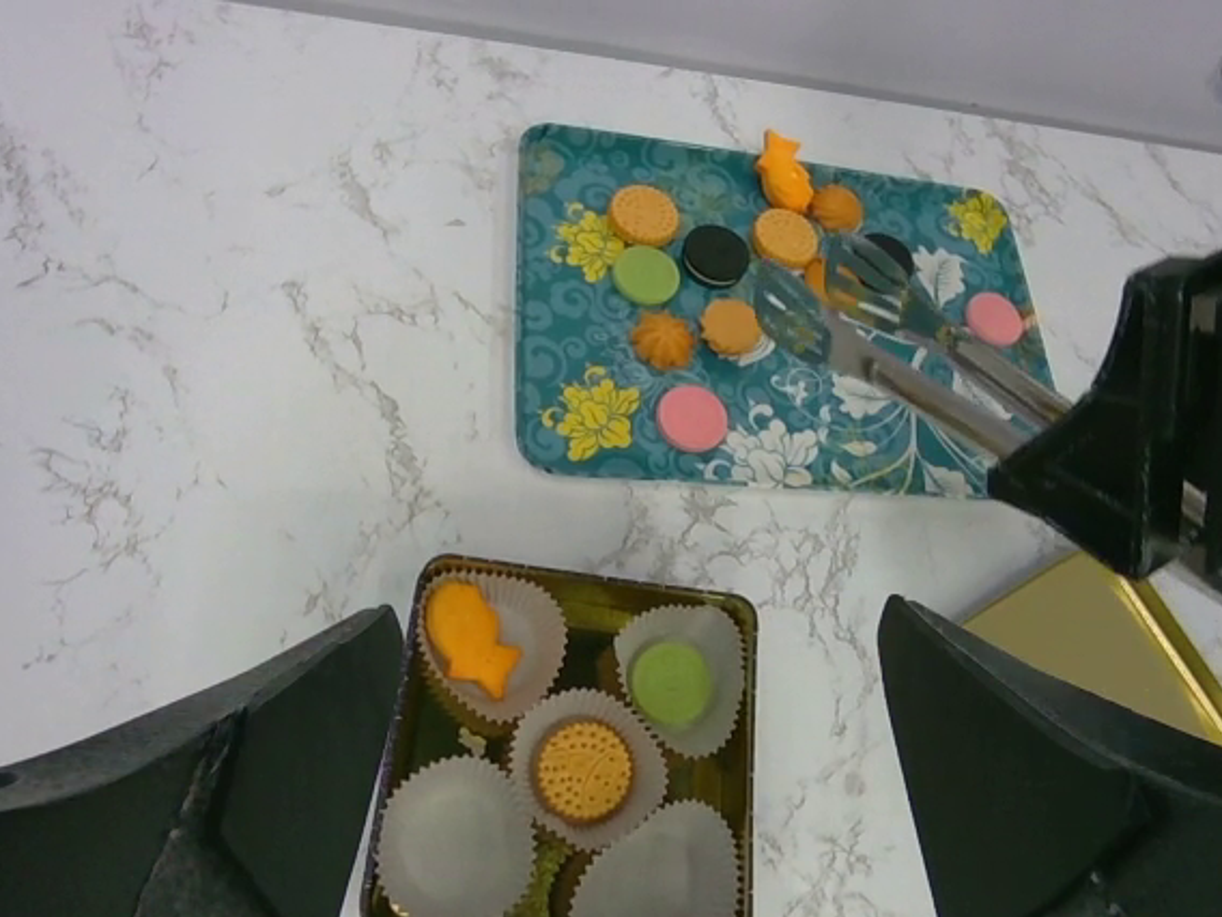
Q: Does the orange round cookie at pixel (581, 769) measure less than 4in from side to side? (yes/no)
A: Yes.
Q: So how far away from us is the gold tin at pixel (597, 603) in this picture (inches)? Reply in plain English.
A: 17.3in or so.
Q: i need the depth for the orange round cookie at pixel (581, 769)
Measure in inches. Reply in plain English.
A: About 16.0in from the camera.
